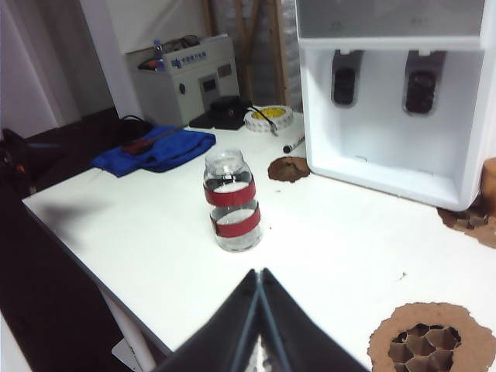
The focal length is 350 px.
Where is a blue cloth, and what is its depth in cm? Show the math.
Pixel: (181, 146)
Opposite edges: (103, 169), (214, 139)
Span in the image = √((214 - 103)² + (169 - 139)²) = 115 px
Physical span ≈ 24.3 cm
Distance from the camera = focal length × physical span / span in the image = 350 × 24.3 / 115 = 74.0 cm
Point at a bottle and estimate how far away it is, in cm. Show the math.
Pixel: (228, 177)
Opposite edges: (222, 150), (242, 250)
Span in the image = √((242 - 222)² + (250 - 150)²) = 102 px
Physical span ≈ 13.0 cm
Distance from the camera = focal length × physical span / span in the image = 350 × 13.0 / 102 = 44.6 cm
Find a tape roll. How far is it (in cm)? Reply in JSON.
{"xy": [280, 114], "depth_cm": 85.8}
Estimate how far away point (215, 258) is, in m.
0.45
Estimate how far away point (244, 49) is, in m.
2.31
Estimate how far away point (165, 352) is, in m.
0.35
